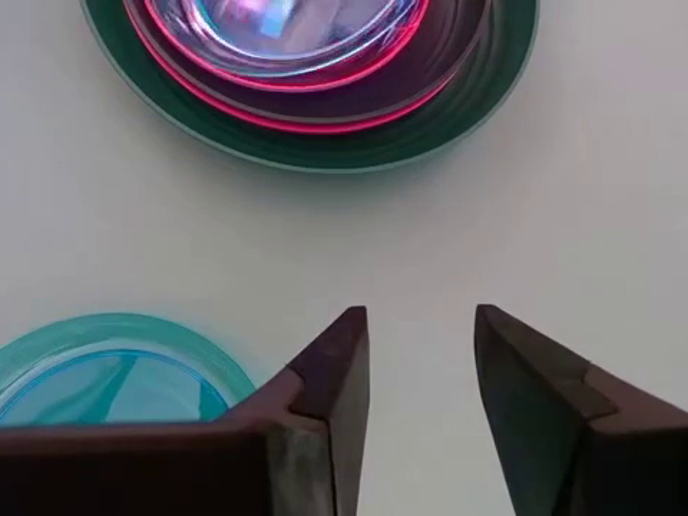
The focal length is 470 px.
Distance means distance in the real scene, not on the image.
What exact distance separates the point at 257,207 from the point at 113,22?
12.9 cm

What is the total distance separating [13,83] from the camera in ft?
0.886

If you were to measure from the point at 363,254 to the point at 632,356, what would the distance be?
17.2 centimetres

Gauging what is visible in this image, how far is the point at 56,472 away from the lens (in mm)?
38

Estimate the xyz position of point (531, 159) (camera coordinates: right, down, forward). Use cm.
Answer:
(11.9, -6.2, 29.3)

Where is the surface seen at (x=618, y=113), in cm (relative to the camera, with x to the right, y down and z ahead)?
(18.5, -9.7, 30.7)

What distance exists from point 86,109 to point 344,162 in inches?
6.00

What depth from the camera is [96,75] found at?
0.277m

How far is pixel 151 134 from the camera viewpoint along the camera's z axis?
0.272 m

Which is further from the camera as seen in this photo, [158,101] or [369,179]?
[369,179]

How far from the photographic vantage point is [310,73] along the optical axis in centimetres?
26.2

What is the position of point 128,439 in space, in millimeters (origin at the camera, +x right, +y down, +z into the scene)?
(-17, 14, 37)

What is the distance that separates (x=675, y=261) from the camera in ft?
0.940

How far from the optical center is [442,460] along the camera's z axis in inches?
9.78

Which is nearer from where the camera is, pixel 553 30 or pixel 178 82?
pixel 178 82

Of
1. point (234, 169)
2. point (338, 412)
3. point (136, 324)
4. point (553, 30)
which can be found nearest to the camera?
point (338, 412)

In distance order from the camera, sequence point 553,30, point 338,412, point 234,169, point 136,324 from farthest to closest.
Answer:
1. point 553,30
2. point 234,169
3. point 136,324
4. point 338,412

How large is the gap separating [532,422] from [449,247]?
8.16 inches

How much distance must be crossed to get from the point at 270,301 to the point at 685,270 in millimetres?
259

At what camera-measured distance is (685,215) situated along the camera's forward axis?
0.294 metres

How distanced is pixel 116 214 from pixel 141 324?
0.063 meters

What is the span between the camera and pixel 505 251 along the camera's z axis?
0.277 meters
